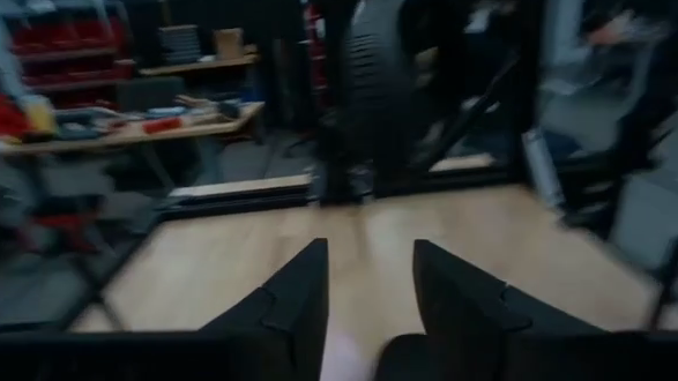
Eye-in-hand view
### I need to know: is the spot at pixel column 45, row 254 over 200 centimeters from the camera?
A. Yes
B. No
A. Yes

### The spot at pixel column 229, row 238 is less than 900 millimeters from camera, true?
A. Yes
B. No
A. Yes

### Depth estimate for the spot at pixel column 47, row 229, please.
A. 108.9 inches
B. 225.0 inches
A. 108.9 inches

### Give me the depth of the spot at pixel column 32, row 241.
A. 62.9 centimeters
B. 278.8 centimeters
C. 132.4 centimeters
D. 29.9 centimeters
B. 278.8 centimeters

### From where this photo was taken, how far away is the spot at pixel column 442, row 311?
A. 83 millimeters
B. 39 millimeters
A. 83 millimeters

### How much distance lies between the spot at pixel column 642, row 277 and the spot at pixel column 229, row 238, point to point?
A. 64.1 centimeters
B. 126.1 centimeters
A. 64.1 centimeters

